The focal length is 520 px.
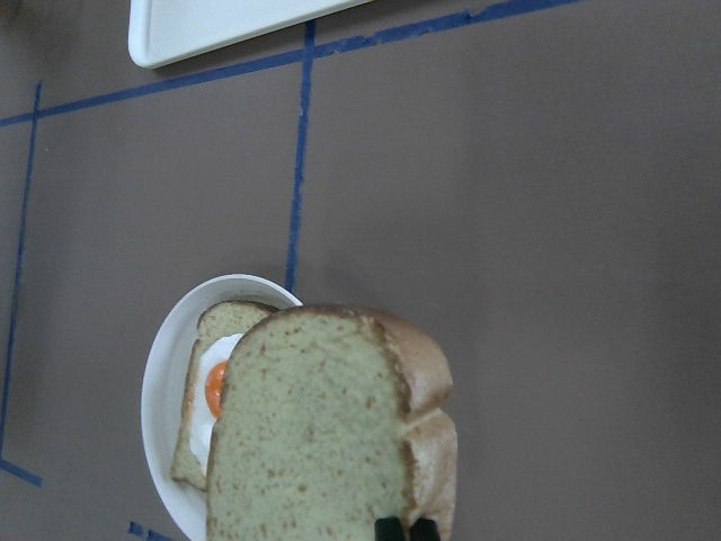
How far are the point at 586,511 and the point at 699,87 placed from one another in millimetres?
231

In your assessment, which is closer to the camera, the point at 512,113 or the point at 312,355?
the point at 312,355

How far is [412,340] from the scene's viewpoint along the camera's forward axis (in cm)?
15.4

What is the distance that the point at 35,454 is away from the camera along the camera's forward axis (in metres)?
0.56

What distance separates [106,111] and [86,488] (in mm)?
378

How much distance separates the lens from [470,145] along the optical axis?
0.33 metres

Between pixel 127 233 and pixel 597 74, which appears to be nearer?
pixel 597 74

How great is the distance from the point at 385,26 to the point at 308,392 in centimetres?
28.9

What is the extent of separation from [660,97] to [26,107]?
26.00 inches

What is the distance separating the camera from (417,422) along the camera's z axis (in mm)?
145

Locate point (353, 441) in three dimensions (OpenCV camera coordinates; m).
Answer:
(-0.002, 0.049, 0.146)

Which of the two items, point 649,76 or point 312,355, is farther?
point 649,76

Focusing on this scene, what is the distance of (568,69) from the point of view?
0.30 m

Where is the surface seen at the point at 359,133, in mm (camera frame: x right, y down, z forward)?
(-1, -97, 372)

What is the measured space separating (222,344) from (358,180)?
0.496 feet

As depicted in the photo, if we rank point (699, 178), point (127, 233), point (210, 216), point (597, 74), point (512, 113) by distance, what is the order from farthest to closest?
point (127, 233), point (210, 216), point (512, 113), point (597, 74), point (699, 178)

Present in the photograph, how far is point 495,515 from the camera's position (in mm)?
304

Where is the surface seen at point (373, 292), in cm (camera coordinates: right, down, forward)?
(0.9, 1.6, 35.5)

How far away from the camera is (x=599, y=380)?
281 millimetres

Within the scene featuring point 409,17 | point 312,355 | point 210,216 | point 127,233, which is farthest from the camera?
point 127,233

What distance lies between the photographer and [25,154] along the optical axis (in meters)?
0.61

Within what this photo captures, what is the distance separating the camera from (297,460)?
0.505ft

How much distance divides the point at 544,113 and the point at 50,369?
1.806ft
